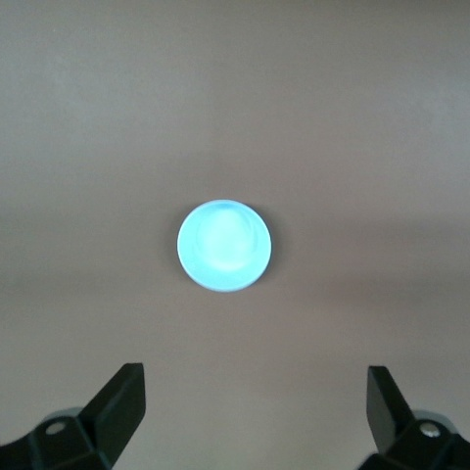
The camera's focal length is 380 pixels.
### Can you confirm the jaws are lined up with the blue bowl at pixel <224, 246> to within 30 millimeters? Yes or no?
No.

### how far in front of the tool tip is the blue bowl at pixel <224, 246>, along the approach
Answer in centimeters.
Approx. 36.6 centimeters.

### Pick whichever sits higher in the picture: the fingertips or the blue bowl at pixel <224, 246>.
The blue bowl at pixel <224, 246>.

